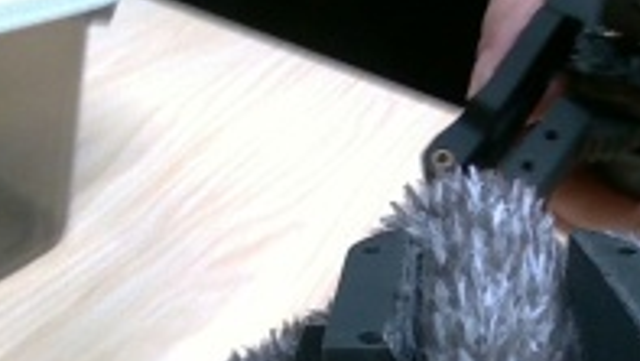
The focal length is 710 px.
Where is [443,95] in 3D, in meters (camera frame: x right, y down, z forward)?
(0.110, -0.074, 0.621)

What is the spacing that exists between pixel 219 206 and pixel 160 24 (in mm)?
251

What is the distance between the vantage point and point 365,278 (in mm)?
89

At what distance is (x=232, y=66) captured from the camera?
1.812 ft

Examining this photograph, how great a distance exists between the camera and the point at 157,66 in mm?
528

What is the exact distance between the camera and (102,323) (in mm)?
310

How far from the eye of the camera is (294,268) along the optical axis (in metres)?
0.360

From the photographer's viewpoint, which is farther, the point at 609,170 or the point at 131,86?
the point at 131,86

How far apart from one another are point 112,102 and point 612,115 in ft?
1.186

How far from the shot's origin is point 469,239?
10.0 centimetres

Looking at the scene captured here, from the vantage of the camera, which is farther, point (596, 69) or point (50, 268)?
point (50, 268)

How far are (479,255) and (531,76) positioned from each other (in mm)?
99

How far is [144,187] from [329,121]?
0.150m

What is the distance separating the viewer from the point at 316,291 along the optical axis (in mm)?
347

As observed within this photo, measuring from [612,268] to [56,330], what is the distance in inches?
10.48

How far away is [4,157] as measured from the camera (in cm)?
29.5

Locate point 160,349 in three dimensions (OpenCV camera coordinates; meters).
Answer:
(-0.065, 0.071, 0.301)

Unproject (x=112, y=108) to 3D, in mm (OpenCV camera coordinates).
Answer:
(-126, -43, 467)

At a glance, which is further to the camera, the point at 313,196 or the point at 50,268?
the point at 313,196

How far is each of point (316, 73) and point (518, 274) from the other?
0.485m

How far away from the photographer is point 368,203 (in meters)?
0.423

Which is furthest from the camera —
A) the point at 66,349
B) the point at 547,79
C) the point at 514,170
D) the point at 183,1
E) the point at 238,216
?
the point at 183,1

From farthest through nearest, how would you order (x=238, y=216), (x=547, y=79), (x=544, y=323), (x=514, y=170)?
(x=238, y=216), (x=547, y=79), (x=514, y=170), (x=544, y=323)
